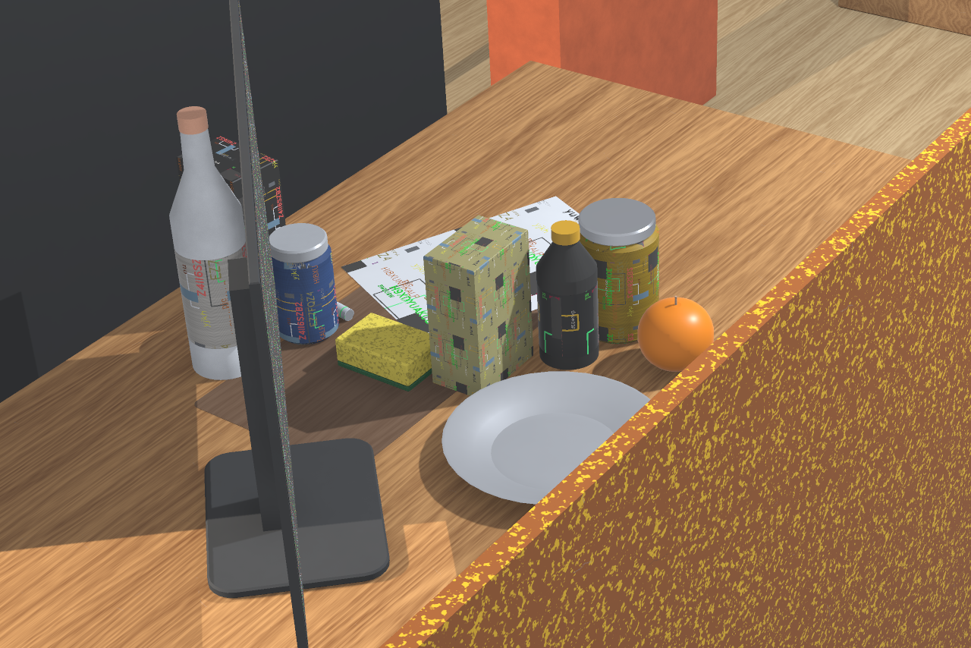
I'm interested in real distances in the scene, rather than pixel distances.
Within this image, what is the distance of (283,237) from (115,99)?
0.360m

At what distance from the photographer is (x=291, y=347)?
215.0cm

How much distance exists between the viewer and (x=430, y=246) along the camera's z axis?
7.613ft

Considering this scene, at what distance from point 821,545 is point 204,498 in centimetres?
60.8

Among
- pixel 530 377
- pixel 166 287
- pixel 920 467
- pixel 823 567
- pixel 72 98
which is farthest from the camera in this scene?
pixel 166 287

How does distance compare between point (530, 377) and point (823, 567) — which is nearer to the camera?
point (823, 567)

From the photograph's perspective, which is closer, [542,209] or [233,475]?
[233,475]

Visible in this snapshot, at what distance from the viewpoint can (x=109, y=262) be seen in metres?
2.406

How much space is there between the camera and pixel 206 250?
2015mm

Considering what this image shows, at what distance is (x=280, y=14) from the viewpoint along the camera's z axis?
253.4 cm

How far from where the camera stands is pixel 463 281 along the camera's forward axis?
197.5cm

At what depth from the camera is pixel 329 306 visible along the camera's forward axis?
213.8 cm

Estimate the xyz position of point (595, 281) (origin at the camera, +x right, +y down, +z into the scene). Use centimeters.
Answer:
(11.5, -4.4, 204.8)

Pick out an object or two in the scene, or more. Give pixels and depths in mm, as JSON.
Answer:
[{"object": "jar", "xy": [622, 263], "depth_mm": 2062}, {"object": "plate", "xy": [534, 430], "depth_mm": 1989}]

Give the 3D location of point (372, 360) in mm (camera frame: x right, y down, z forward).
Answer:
(-121, 38, 2075)

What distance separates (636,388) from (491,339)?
0.164 meters

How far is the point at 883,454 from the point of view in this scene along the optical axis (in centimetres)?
180.1

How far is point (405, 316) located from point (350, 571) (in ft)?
1.491
